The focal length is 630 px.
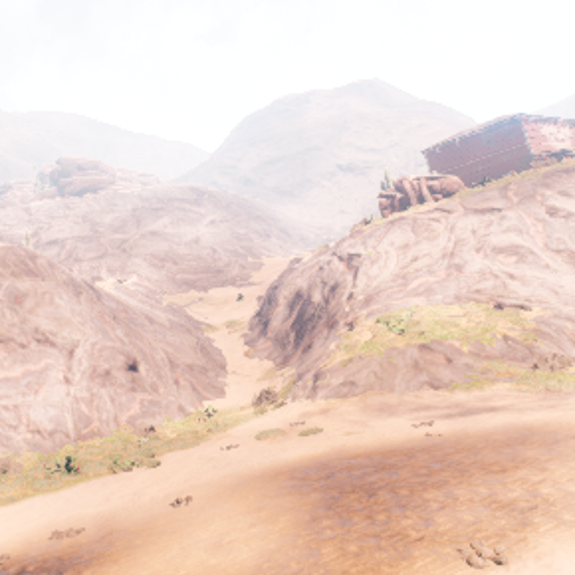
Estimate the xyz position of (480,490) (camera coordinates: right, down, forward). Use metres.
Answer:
(3.19, 3.38, 12.91)

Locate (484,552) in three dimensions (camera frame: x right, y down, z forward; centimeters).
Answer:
(244, 335, 991)

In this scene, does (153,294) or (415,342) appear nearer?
(415,342)

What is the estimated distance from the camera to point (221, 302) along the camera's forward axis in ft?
169

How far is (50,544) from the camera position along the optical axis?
1333cm

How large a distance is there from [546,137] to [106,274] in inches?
1492

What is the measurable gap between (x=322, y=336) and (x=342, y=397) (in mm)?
7568

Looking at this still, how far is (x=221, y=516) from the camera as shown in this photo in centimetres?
1354

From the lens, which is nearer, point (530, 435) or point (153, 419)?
point (530, 435)

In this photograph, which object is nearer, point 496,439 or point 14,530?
point 14,530

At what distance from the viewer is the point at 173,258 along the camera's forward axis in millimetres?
60240

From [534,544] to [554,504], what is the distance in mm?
1671

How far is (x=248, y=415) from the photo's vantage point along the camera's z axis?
87.2ft

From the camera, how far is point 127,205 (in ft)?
212

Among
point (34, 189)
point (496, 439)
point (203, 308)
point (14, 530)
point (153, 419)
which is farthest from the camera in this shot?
point (34, 189)

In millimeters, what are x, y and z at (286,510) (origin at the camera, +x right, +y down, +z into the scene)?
(-189, 4097, 13331)

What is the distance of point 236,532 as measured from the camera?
1246 centimetres

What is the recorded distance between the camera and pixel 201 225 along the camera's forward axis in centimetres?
6525

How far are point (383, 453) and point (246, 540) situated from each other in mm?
5780

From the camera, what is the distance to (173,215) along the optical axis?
65.1m

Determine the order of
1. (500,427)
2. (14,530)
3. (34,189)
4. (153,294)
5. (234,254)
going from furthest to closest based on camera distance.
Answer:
(34,189), (234,254), (153,294), (500,427), (14,530)

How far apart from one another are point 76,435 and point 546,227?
22158mm

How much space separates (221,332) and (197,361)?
10.8 metres
